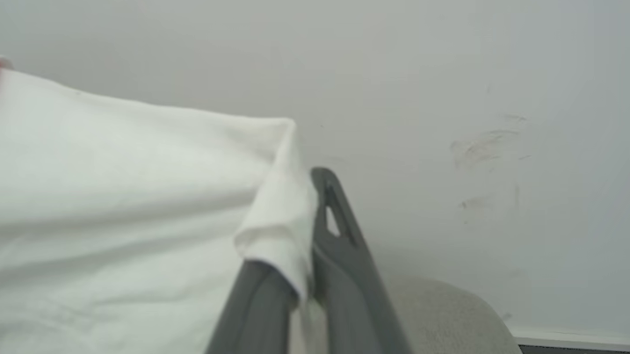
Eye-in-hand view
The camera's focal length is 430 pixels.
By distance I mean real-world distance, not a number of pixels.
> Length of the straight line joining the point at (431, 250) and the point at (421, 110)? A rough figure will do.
Measured point to point, the point at (431, 250) and the point at (421, 110) are 10 inches apart.
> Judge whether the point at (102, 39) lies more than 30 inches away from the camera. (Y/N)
N
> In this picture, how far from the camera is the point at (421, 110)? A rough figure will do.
The point at (421, 110) sits 21 inches from the camera.
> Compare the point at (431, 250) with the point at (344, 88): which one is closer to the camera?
Between the point at (431, 250) and the point at (344, 88), the one more in the foreground is the point at (344, 88).
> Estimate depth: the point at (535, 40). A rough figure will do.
From the viewpoint of this photo, the point at (535, 40) is 19 inches away.
